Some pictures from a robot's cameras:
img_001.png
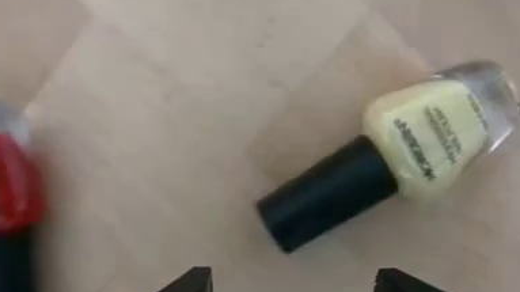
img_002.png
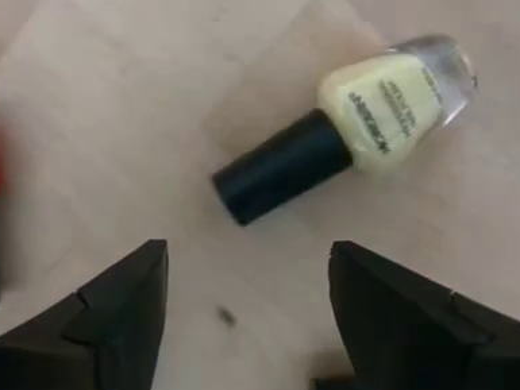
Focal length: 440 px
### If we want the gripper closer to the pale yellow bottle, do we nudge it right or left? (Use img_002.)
Right.

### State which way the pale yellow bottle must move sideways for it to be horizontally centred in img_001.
Left.

